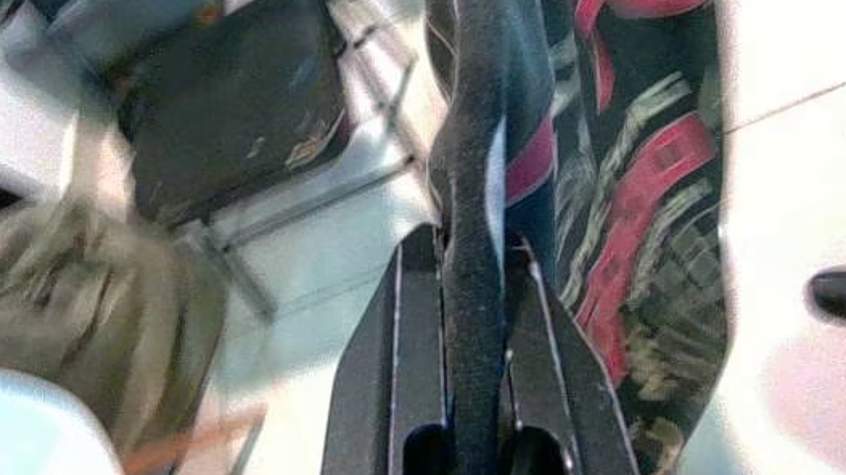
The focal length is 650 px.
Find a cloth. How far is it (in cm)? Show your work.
Position in the image: (60, 293)
Opposite edges: (20, 370), (89, 207)
Apparent size = √((89 − 20)² + (370 − 207)²) = 177 px
Actual size ≈ 25.1 cm
Depth = focal length × actual size ÷ apparent size = 650 × 25.1 ÷ 177 = 92.2 cm
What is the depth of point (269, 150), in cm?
85.0
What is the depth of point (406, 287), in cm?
8.3
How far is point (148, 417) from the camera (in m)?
0.99
